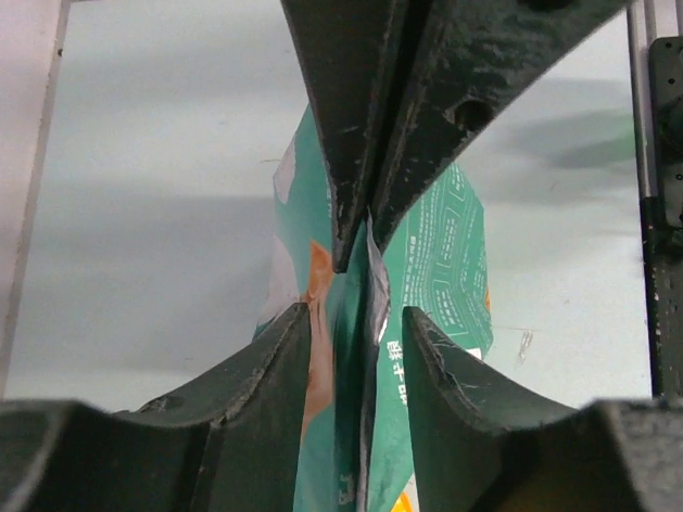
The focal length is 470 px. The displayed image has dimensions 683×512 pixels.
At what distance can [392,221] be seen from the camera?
0.423 feet

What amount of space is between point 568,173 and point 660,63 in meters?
0.142

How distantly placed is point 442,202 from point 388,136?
0.479ft

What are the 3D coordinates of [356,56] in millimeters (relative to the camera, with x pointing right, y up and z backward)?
(3, 37, -86)

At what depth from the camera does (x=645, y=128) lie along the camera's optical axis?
0.456 meters

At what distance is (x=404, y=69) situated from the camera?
0.293 feet

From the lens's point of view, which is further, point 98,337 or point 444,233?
point 98,337

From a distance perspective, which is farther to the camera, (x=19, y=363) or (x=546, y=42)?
(x=19, y=363)

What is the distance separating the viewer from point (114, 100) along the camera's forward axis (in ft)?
2.017

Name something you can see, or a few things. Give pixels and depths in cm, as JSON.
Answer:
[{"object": "pouch", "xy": [448, 237], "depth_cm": 25.4}]

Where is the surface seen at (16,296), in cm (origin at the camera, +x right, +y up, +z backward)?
(-40.4, -5.1, -59.0)

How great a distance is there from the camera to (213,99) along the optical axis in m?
0.581

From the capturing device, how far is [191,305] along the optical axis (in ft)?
1.752

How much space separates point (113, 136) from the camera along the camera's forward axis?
604mm

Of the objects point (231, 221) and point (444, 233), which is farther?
point (231, 221)

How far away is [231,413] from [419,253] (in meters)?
0.168

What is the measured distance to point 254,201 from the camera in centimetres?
54.2

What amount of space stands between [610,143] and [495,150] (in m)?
0.114
